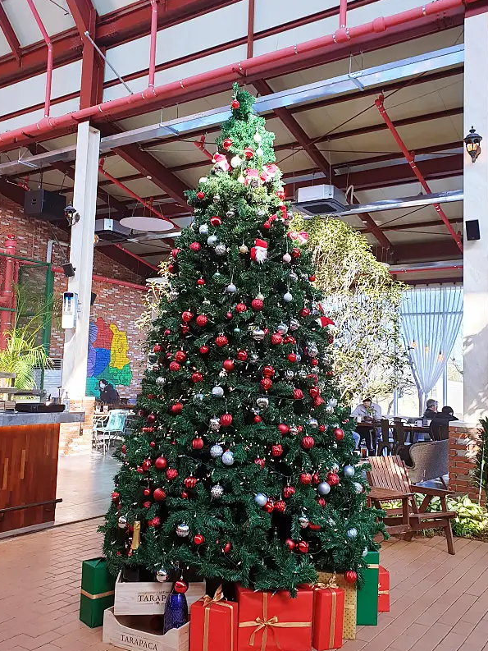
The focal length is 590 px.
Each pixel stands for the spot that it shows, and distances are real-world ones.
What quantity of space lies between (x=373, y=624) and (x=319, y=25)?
22.1 feet

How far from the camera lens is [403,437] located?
9158mm

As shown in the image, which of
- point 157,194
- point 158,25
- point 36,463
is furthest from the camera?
point 157,194

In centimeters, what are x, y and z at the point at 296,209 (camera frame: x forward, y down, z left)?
(1023, -200, -91)

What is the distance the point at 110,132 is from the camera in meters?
10.3

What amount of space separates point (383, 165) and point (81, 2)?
18.4 feet

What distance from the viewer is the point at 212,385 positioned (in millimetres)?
3042

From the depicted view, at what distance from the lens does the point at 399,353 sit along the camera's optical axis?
26.1 feet

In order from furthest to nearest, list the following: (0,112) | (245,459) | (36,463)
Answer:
(0,112) > (36,463) > (245,459)

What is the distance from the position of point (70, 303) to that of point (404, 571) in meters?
6.26

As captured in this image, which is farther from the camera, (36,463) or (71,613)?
(36,463)

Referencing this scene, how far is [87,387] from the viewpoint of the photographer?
14.6m

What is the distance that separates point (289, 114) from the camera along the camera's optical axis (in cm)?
924

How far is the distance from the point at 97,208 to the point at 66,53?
476cm

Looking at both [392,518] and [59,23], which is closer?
[392,518]

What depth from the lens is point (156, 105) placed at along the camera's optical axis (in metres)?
8.63

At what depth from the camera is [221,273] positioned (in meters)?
3.18

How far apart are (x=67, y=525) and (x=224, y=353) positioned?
9.28 feet

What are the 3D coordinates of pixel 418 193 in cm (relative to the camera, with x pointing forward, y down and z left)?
(1110, -249, -330)

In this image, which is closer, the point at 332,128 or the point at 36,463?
the point at 36,463

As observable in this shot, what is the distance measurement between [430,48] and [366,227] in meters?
5.43

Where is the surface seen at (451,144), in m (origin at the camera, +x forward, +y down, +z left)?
(9.58, -2.96, -3.39)

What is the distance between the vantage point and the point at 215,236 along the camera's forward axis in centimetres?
320
